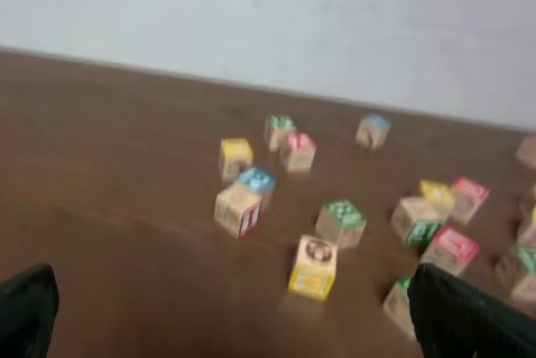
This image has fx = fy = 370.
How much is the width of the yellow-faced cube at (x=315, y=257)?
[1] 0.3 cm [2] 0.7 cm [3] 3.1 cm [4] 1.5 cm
3
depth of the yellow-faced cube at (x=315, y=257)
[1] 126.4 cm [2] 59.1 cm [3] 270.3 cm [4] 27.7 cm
4
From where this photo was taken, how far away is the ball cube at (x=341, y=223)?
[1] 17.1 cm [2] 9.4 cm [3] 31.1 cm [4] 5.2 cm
3
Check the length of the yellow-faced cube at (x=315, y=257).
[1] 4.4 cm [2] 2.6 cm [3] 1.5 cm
1
